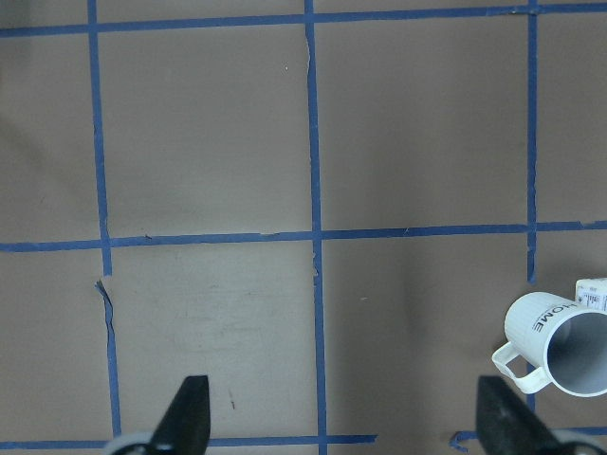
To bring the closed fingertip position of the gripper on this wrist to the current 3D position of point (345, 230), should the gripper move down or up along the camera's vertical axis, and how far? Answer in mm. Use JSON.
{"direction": "up", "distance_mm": 54}

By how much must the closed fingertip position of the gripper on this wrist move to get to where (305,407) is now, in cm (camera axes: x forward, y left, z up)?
(35.0, 1.4, -15.2)

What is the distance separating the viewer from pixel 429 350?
0.50 m

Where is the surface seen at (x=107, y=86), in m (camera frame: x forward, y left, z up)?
(0.490, 0.224, 0.157)

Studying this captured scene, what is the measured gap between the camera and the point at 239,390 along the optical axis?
0.51 meters

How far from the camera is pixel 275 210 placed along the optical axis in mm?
497

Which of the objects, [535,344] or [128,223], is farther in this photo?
[128,223]

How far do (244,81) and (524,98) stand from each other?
0.31 meters

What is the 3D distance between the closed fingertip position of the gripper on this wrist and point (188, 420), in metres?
0.06

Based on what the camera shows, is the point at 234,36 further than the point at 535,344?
Yes

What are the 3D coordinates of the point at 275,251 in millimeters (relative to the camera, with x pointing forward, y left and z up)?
(499, 37, -28)

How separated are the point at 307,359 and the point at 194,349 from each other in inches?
5.16

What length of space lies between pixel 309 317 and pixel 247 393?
11.6 cm

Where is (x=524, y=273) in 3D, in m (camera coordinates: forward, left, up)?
(0.497, -0.245, -0.053)

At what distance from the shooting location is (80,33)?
0.49m

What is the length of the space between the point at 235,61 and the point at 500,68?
0.29 m

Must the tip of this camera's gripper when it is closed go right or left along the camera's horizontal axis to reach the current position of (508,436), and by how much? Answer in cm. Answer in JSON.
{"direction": "right", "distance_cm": 4.5}

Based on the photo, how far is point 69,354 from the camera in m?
0.51

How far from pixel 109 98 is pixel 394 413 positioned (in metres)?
0.48

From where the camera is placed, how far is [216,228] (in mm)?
499

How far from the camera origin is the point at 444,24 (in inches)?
18.91

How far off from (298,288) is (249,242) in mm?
77

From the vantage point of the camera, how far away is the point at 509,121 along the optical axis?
0.49 meters

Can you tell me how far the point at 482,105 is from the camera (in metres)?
0.48
